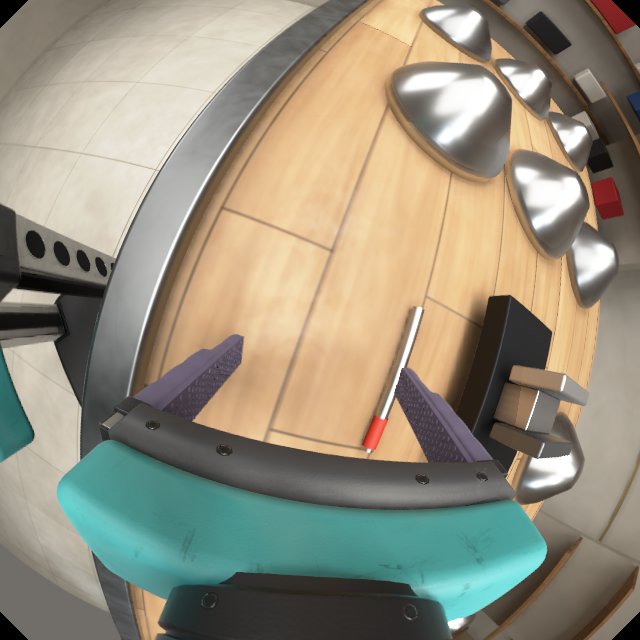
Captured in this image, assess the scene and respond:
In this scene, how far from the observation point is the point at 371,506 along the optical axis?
54 mm

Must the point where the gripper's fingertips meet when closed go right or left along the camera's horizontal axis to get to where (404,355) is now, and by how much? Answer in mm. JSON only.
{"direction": "right", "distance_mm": 95}

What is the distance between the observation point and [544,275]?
392 mm

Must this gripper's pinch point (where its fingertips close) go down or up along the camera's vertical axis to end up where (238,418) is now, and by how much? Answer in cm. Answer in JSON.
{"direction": "down", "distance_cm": 6.7}

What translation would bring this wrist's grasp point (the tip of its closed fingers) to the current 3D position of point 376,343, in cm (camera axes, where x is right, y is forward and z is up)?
(6.3, 8.5, 1.0)

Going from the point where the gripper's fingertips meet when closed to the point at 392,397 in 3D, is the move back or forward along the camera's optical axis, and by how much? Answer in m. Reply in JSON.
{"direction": "forward", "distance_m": 0.075}

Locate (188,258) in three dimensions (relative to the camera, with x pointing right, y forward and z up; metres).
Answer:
(-0.134, 0.237, 0.063)

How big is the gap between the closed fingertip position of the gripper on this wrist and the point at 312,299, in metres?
0.088

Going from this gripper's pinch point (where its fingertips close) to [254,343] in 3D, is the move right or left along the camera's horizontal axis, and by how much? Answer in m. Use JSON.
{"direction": "left", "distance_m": 0.067}

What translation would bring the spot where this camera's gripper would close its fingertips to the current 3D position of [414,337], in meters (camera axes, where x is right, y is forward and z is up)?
(0.108, 0.081, 0.017)

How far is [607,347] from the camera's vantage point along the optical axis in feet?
4.183

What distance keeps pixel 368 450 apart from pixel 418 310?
17.4cm

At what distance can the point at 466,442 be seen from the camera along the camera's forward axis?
0.102 metres

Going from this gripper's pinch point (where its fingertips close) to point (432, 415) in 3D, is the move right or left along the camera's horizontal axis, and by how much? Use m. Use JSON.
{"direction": "right", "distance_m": 0.063}

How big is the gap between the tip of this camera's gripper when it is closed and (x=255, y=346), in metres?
0.084

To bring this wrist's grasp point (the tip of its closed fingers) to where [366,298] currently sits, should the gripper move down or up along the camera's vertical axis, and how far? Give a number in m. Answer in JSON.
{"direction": "up", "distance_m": 0.061}

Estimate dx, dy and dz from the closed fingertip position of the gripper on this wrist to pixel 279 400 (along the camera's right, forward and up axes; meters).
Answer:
(-0.043, 0.059, -0.048)

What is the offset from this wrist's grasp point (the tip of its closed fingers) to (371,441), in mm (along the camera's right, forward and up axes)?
(59, 70, -103)
